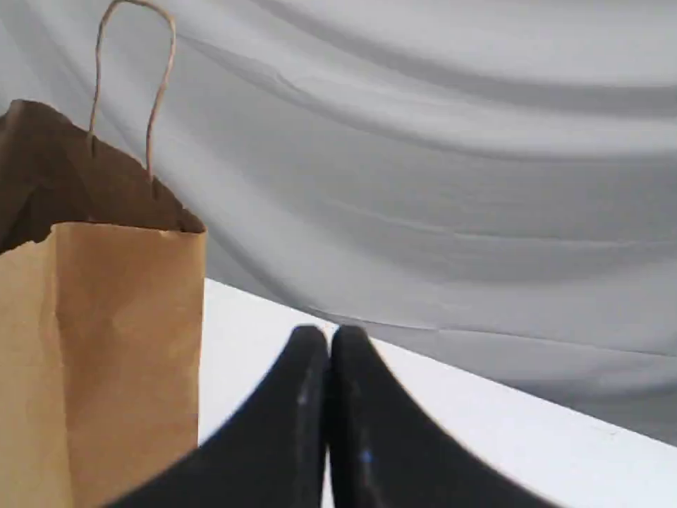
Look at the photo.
Of the spot at pixel 659,415 and the spot at pixel 273,338, the one in front from the camera's view is the spot at pixel 273,338.
Along the optical axis, the spot at pixel 210,132 is offset behind the spot at pixel 17,185 by 65.2 centimeters.
The distance from the camera to the spot at pixel 195,379 is 35.0 centimeters.
Of the spot at pixel 664,446 and the spot at pixel 148,408, the one nearer the lens is the spot at pixel 148,408.
The straight-line distance between the spot at pixel 195,379 and the spot at pixel 659,415 is 109.1 centimeters.
The spot at pixel 664,446 lies at a distance from the spot at pixel 148,408 of about 51.6 centimeters.
